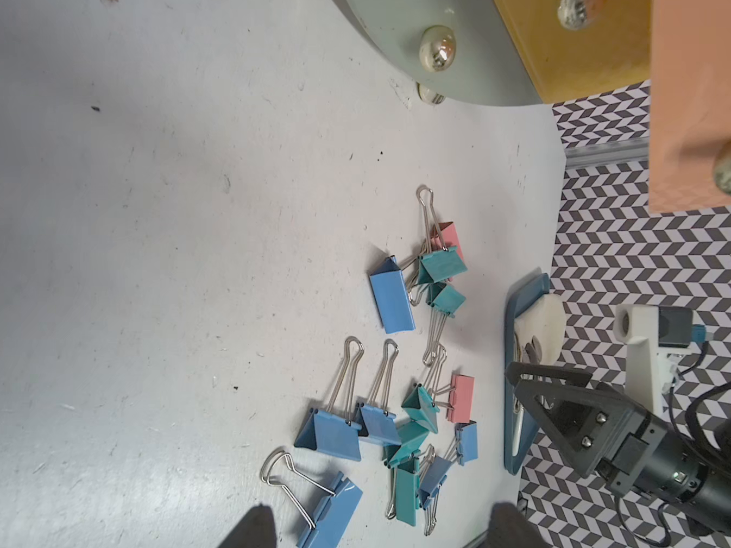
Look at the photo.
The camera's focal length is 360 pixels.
<question>How far ahead of the fingertips, in the direction they point, is the blue clip at pixel (321, 537)? (Unit: centimetres) Tell me briefly.</question>
<answer>Roughly 9.7 centimetres ahead of the tips.</answer>
<question>How far forward must the end effector still travel before its fingertips draw level with the pink clip at pixel (462, 383)? (Unit: centimetres) Tell me briefly.</question>
<answer>Approx. 29.0 centimetres.</answer>
<question>What left-right and up-down translation of the end effector aligns it with the blue clip at pixel (321, 537), leaving depth alone? (Unit: centimetres) Tell me briefly.</question>
<answer>3.0 centimetres left and 16.3 centimetres down.</answer>
